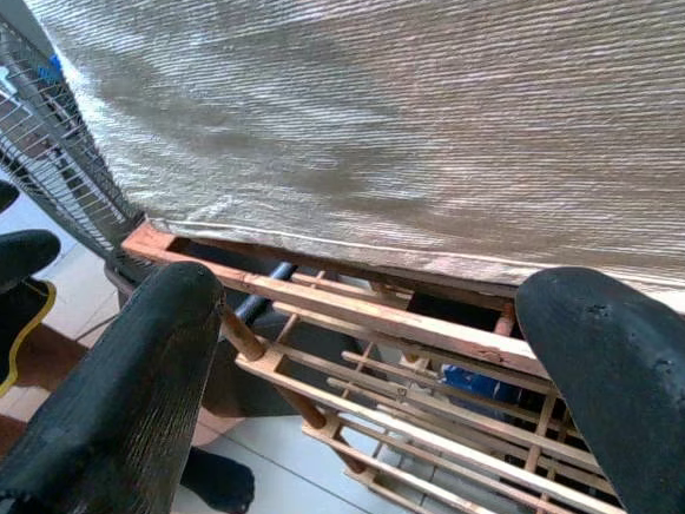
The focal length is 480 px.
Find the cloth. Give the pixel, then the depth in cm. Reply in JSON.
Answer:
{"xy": [410, 114], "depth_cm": 16.2}

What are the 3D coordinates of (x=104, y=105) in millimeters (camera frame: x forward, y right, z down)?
(265, -134, -85)

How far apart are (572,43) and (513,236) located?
0.261 feet

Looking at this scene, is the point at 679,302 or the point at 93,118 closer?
the point at 679,302

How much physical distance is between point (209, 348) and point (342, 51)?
0.357ft

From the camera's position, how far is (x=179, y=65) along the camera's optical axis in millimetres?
200

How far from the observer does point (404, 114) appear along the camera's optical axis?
0.534 ft

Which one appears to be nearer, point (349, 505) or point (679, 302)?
point (679, 302)

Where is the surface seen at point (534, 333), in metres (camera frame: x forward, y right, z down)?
(0.096, 0.039, 0.015)

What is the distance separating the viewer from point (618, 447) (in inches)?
2.87

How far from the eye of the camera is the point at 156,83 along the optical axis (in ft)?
0.722

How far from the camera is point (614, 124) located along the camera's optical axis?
0.130 meters

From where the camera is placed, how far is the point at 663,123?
12.4 cm

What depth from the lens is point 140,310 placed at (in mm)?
75

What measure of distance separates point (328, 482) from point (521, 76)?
825 mm

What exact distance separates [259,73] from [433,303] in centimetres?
15.3

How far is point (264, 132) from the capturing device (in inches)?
8.12

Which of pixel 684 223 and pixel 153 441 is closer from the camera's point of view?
pixel 153 441
